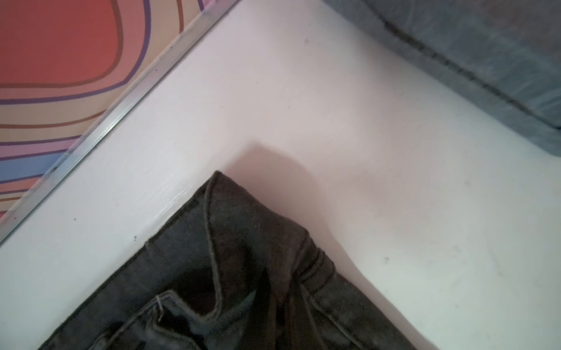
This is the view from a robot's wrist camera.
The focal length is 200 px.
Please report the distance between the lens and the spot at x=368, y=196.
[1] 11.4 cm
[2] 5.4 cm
[1] 11.4 cm
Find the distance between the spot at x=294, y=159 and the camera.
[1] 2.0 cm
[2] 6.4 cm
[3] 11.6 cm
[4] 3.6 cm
[3] 11.6 cm
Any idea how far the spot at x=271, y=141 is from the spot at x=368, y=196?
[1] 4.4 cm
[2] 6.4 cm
[2] 6.4 cm
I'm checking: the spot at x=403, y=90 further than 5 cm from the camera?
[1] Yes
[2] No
[1] Yes
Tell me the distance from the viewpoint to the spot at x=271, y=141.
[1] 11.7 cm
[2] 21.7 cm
[1] 11.7 cm
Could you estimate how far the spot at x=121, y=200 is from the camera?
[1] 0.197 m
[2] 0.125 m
[2] 0.125 m
